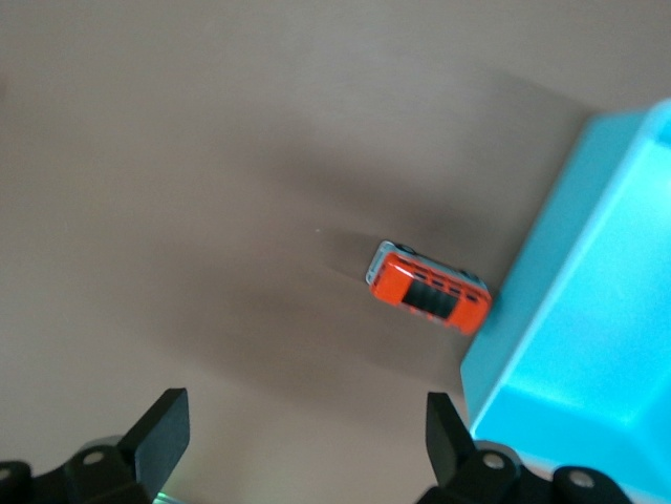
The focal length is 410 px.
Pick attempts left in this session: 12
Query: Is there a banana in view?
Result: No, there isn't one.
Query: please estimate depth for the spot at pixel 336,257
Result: 43.2cm
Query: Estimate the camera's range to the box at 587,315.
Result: 43.0cm
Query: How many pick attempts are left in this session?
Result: There are 12 pick attempts left.
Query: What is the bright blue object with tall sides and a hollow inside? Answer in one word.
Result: Container
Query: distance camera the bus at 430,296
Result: 38.1cm
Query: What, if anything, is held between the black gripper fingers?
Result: The gripper isn't holding anything.
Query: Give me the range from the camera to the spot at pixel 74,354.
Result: 49.8cm
